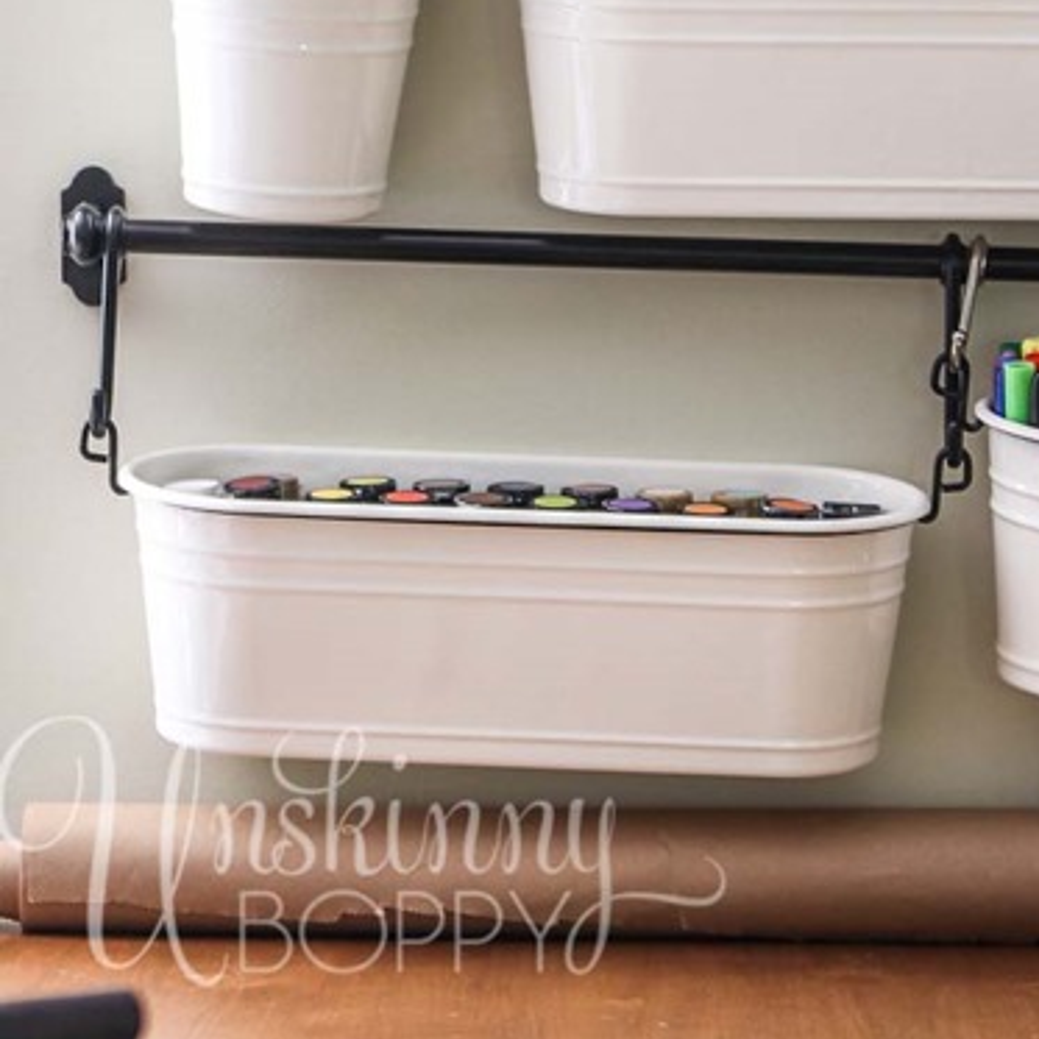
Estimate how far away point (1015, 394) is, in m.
2.254
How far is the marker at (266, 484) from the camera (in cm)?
228.3
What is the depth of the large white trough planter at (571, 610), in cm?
225.6
